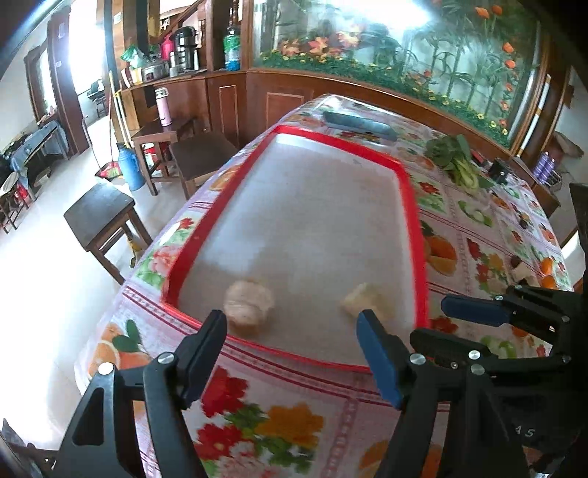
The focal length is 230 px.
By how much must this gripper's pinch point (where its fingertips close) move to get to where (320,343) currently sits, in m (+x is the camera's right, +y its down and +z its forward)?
(0.023, 0.034, 0.031)

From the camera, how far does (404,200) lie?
0.261 meters

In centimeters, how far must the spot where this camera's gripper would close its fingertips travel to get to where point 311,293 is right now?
5.8

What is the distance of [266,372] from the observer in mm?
148

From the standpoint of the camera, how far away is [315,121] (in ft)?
1.326

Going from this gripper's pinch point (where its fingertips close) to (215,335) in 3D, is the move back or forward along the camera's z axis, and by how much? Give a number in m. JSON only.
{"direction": "back", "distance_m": 0.035}

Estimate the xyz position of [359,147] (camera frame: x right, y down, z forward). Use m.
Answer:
(0.103, -0.157, 0.300)

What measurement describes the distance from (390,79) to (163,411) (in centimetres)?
144.6

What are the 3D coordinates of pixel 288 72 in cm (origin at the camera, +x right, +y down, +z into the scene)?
(-1.3, -101.1, 96.6)

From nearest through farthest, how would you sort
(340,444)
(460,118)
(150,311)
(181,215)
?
(340,444)
(150,311)
(181,215)
(460,118)

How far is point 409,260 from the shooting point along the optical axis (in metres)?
0.212

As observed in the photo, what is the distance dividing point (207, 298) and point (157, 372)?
11.1 centimetres

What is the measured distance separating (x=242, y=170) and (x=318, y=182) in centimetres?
9.7

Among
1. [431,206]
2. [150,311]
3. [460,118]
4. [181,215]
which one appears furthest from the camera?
[460,118]

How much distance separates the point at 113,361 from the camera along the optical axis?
0.417ft

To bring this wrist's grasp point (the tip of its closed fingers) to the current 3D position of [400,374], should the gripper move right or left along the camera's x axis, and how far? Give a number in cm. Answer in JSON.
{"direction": "right", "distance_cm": 3.9}

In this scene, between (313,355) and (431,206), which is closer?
(313,355)

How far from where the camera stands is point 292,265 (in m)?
0.199

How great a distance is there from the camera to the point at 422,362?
2.69 inches

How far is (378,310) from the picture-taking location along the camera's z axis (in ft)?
0.512

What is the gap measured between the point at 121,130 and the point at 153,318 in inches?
81.12

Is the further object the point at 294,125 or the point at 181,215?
the point at 294,125

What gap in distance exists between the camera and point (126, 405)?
2.15 inches

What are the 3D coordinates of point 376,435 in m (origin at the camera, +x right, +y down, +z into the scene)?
(0.064, 0.136, 0.119)

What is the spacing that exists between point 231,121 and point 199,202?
131.2cm

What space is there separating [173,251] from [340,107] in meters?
0.538

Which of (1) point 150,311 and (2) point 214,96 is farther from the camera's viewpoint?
(2) point 214,96
